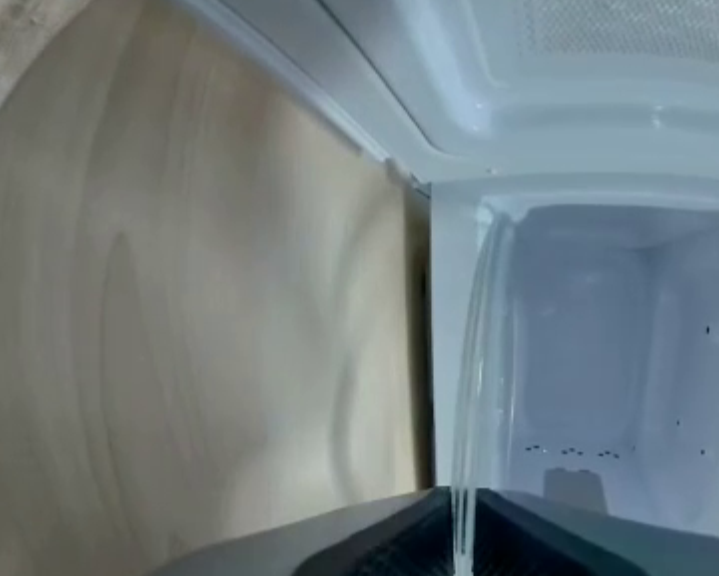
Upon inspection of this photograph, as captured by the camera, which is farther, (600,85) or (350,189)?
(350,189)

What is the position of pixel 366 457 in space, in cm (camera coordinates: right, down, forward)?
(0.0, 9.0, 14.9)

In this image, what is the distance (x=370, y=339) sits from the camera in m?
0.155

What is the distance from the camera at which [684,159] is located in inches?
2.97

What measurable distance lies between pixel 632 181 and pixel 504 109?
7.3 cm

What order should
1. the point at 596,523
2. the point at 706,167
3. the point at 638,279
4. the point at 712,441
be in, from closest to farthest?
the point at 596,523, the point at 706,167, the point at 712,441, the point at 638,279

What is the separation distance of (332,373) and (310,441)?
0.031 m

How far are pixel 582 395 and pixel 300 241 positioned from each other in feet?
1.286

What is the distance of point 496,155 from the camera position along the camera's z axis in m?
0.119

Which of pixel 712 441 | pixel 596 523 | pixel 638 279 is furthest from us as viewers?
pixel 638 279

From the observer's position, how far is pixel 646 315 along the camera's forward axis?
0.255 meters

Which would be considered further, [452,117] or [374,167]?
[374,167]

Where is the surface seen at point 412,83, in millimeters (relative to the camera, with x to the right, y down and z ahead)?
(13, -65, 89)

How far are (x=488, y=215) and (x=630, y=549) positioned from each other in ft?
0.516

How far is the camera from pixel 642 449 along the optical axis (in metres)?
0.225

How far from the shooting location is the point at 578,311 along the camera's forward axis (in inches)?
12.24

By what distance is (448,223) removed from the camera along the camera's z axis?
16.2 centimetres

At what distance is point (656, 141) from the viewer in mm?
75

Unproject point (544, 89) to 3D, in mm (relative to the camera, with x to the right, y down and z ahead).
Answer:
(58, -74, 86)

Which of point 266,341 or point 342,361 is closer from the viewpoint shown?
point 266,341

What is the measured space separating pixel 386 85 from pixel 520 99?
48mm

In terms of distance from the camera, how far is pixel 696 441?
0.437ft

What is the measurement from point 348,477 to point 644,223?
0.326 m
